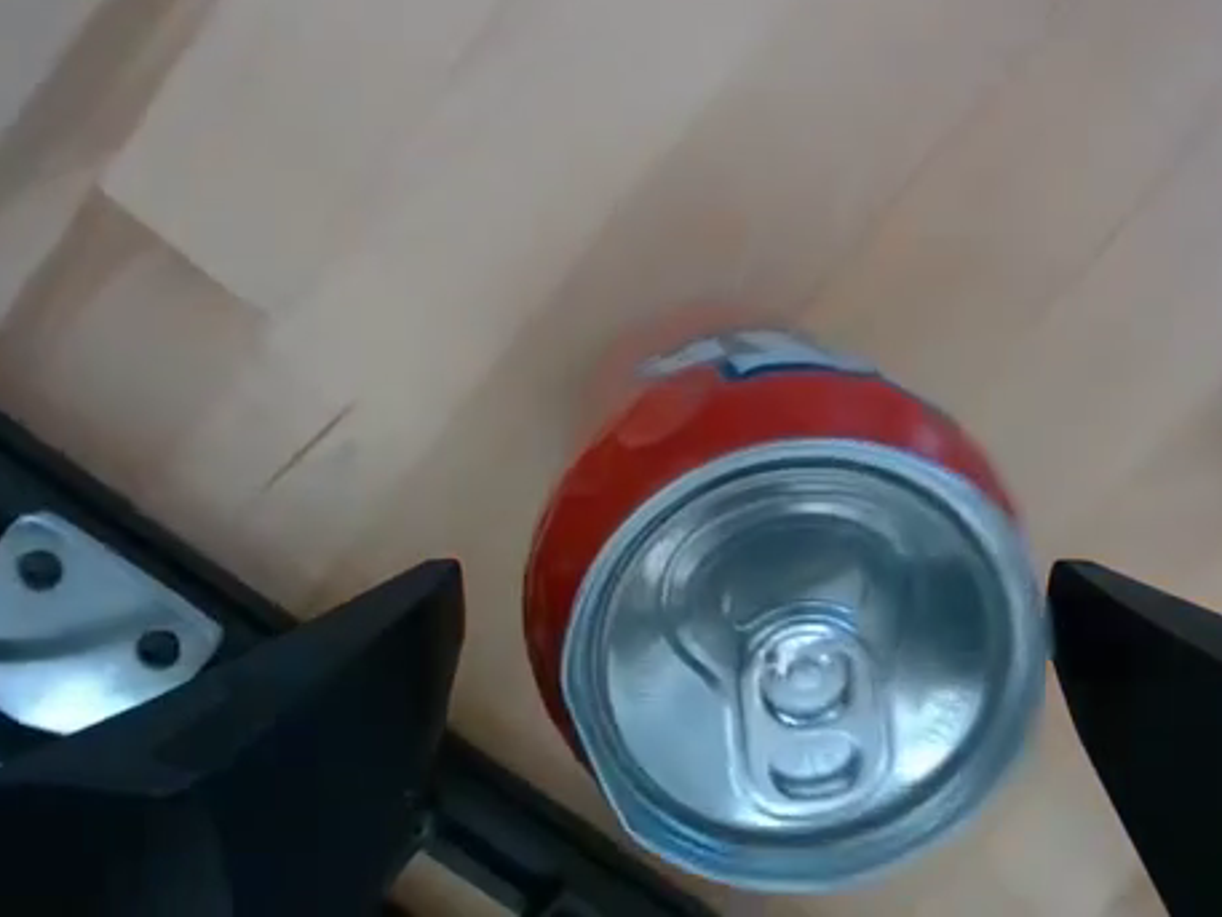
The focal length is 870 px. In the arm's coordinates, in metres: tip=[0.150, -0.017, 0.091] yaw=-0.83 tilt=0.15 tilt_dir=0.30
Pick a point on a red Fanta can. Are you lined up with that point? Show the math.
Red Fanta can: at (782, 634)
Where the gripper would land: (748, 595)
Error right in the image ~ 0.003 m
Error up in the image ~ -0.003 m
Image right, in the arm's axes = (cos(yaw), sin(yaw)) = (cos(-0.83), sin(-0.83)) = (0.675, -0.738)
Image up, in the arm's axes = (-sin(yaw), cos(yaw)) = (0.738, 0.675)
Move = error right * image right + error up * image up = 0.003 * (0.675, -0.738) + (-0.003) * (0.738, 0.675) = (0.000, -0.004) m
Goal = tip + move = (0.150, -0.017) + (0.000, -0.004) = (0.150, -0.021) m
Length of the move = sqrt(0.000**2 + (-0.004)**2) = 0.004 m
Lined up (within 0.02 m)? 0.004 < 0.02, so yes
